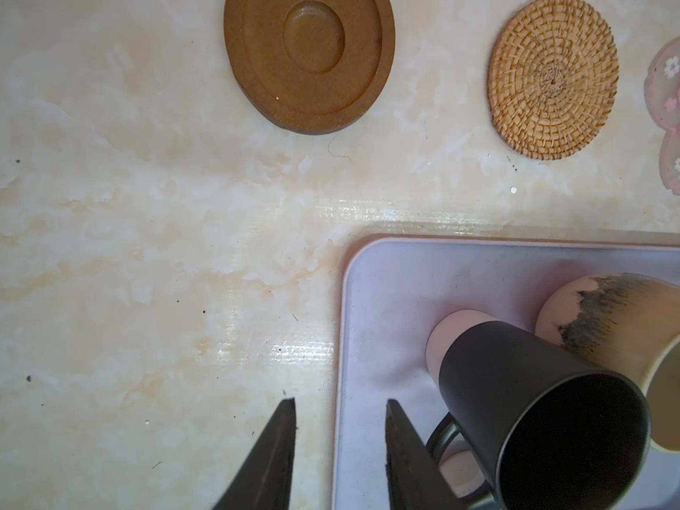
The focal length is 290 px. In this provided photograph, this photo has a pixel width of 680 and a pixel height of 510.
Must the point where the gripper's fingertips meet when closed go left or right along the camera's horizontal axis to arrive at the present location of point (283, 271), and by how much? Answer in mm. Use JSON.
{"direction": "left", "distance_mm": 41}

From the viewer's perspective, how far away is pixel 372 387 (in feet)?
0.78

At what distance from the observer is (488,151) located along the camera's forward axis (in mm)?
221

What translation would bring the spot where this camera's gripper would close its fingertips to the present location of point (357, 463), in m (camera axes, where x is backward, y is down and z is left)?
(-0.154, 0.119, -0.016)

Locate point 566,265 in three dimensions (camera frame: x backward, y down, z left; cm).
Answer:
(-24.5, 0.8, -19.4)

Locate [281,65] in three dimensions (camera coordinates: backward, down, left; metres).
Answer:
(-0.183, -0.115, 0.038)

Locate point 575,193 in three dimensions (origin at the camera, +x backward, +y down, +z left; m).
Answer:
(-0.237, -0.048, -0.196)

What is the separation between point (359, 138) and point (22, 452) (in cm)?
32.7

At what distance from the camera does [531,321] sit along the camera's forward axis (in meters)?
0.25

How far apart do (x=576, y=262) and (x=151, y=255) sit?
0.34 metres

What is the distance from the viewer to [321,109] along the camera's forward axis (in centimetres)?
19.1

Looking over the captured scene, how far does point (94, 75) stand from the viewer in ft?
0.58

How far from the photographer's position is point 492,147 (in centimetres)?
22.1

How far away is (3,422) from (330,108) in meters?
0.31

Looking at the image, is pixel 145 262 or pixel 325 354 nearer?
pixel 145 262

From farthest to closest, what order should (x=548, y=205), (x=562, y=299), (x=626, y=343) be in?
(x=548, y=205) > (x=562, y=299) > (x=626, y=343)

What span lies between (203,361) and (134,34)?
211mm

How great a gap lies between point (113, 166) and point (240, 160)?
81 millimetres

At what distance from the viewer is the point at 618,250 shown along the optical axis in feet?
0.82

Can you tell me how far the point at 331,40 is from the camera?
0.19 meters

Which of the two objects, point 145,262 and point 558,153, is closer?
point 145,262

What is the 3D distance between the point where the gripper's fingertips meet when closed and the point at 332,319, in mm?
132

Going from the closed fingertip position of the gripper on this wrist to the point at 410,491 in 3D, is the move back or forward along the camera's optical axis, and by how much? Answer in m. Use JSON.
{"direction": "back", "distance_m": 0.033}

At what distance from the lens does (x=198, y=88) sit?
186 millimetres

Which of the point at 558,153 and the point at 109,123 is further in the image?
the point at 558,153

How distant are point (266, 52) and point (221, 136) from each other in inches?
2.30

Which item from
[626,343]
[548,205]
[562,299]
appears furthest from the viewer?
[548,205]
